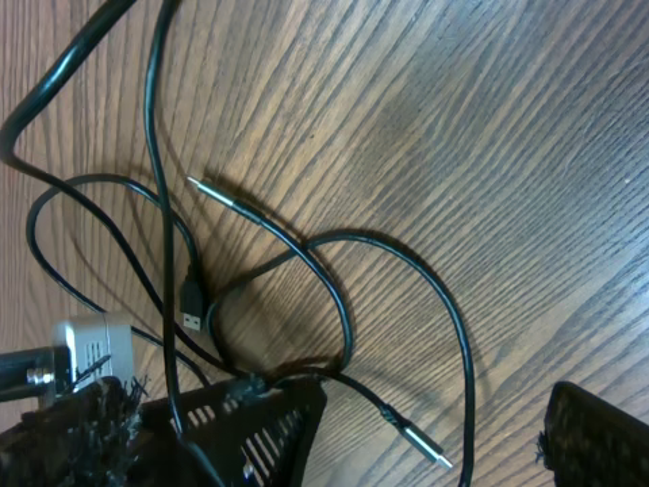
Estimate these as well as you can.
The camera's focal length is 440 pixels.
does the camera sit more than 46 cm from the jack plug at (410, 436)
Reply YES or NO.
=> NO
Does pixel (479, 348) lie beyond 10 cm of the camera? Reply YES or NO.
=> YES
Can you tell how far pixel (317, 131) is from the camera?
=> 19.5 cm
